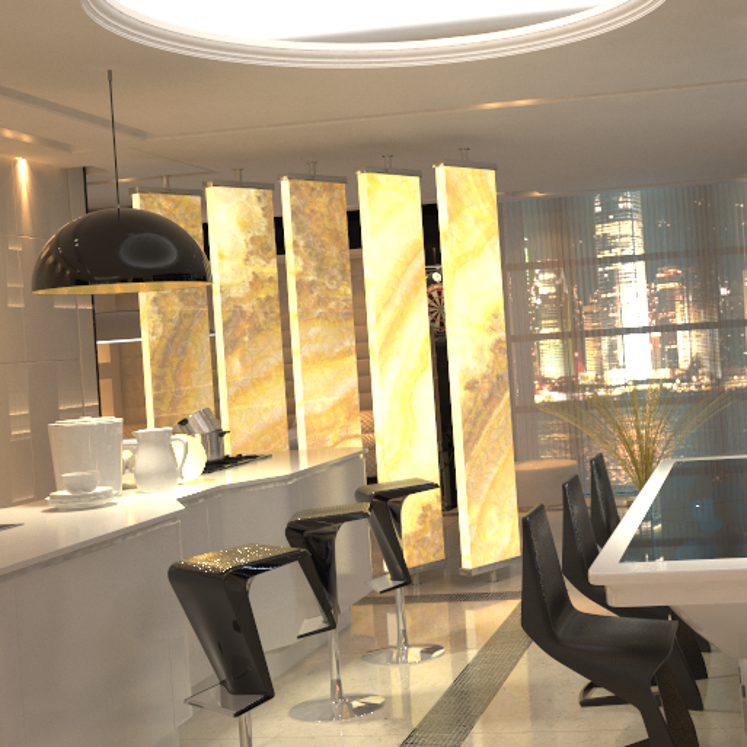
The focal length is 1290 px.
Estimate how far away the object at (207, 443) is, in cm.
642.7
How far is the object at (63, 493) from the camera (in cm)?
492.7
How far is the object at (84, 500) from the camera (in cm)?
492.8
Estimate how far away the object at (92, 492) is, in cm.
492.7
